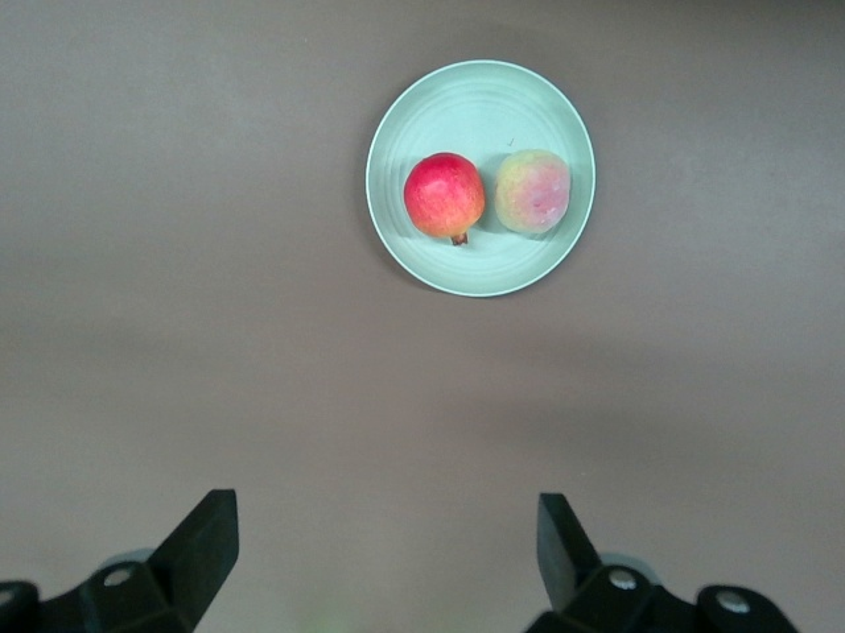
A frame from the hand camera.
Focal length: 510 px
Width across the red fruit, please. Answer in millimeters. 73 millimeters
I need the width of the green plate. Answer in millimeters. 227 millimeters
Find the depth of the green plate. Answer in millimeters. 505 millimeters
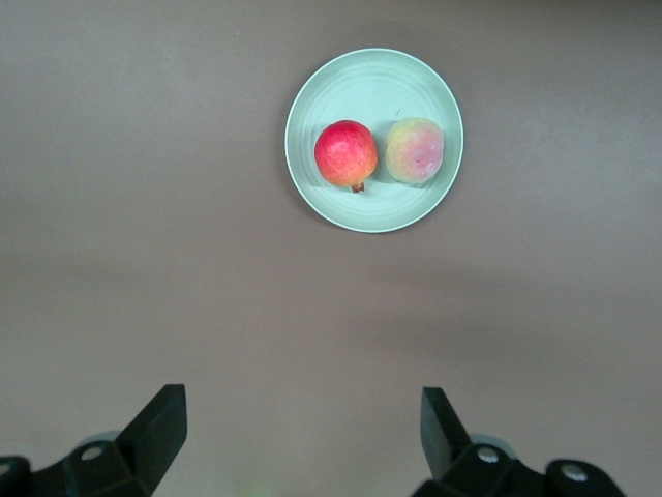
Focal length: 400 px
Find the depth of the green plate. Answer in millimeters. 508 millimeters
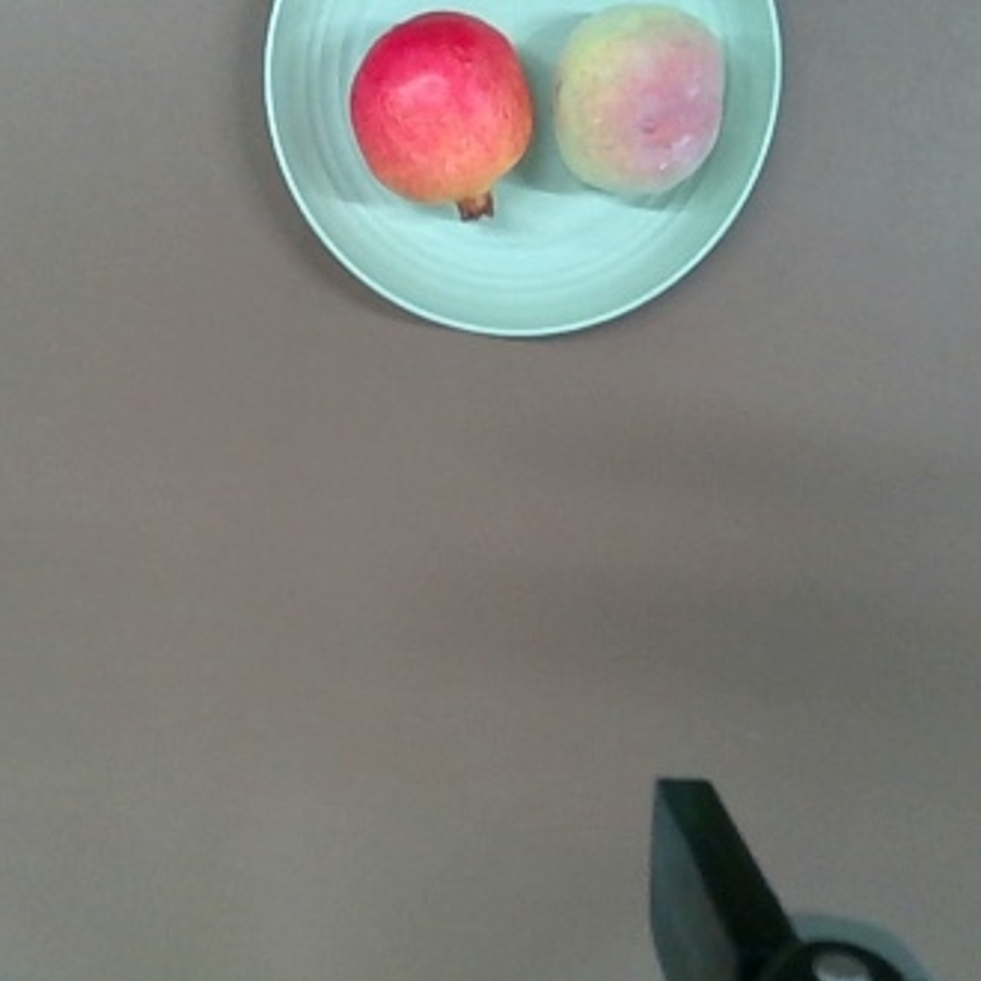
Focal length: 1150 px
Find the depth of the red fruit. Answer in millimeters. 451 millimeters
